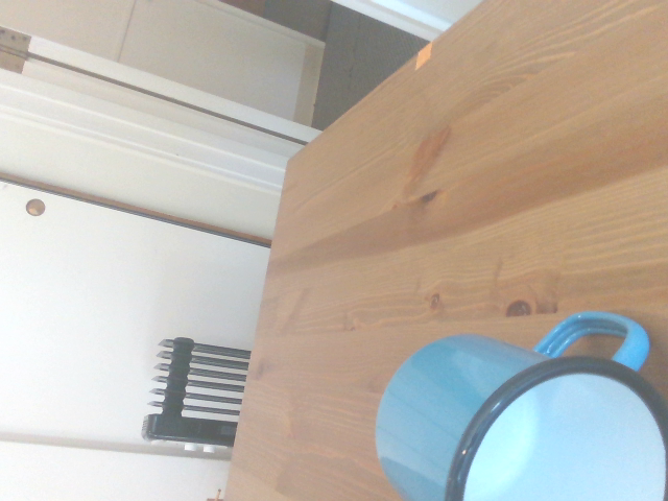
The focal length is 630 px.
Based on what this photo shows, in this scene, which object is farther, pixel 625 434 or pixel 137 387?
pixel 137 387

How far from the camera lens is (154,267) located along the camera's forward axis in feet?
7.505

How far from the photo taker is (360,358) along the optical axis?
18.52 inches

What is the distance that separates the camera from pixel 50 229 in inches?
85.69

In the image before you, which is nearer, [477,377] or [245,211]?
[477,377]

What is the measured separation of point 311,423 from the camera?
0.524m

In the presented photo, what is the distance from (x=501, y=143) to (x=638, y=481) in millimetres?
207

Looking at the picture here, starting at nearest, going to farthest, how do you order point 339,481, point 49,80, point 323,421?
point 339,481
point 323,421
point 49,80

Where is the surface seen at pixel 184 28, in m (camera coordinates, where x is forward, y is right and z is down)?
(3.020, -0.694, -1.091)

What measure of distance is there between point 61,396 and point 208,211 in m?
0.817

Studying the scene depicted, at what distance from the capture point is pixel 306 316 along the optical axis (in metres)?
0.594

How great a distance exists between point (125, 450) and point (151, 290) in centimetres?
55.1

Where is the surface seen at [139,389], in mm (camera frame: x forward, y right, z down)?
(2208, -664, 459)

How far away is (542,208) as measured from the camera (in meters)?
0.325

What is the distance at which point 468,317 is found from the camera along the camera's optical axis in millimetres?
360

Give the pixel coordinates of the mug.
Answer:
(500, 419)

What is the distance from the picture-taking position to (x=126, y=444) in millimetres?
2158

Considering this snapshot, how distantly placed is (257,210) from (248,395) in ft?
5.929
